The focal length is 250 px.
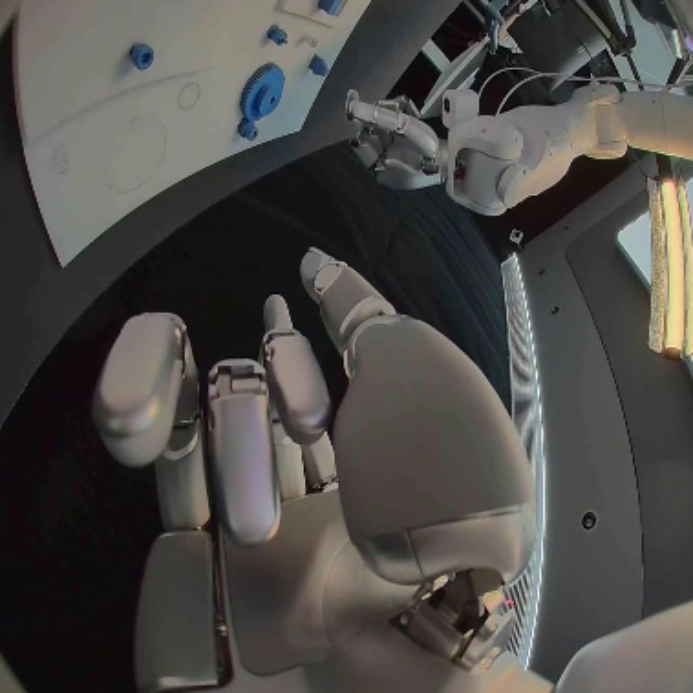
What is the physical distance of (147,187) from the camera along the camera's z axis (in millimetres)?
177

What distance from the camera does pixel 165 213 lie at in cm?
24.1

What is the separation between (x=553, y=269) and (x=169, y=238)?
2749mm

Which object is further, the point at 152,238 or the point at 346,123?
the point at 346,123

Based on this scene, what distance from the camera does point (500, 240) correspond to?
7.988ft

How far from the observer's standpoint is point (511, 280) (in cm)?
222.2

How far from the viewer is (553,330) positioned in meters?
1.490

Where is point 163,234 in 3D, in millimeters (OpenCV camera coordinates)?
(-241, -119, 261)

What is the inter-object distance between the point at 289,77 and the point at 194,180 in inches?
6.36

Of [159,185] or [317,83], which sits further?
[317,83]

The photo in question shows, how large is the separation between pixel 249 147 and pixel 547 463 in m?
1.603

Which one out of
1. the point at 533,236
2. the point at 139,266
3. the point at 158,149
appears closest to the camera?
the point at 158,149

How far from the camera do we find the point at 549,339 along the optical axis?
1477 millimetres

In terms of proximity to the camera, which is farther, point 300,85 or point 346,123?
point 346,123

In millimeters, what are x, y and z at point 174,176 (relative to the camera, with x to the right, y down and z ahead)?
(-185, -147, 204)

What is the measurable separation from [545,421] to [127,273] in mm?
1790

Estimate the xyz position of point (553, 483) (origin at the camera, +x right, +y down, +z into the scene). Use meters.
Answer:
(1.061, 0.562, 0.929)

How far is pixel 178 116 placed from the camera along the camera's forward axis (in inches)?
6.03

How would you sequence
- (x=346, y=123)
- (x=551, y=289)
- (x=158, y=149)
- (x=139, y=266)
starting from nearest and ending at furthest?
1. (x=158, y=149)
2. (x=139, y=266)
3. (x=346, y=123)
4. (x=551, y=289)

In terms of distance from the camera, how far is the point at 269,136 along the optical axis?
12.22 inches

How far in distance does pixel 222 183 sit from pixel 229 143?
78 mm

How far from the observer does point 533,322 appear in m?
1.715

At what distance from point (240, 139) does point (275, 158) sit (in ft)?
0.474
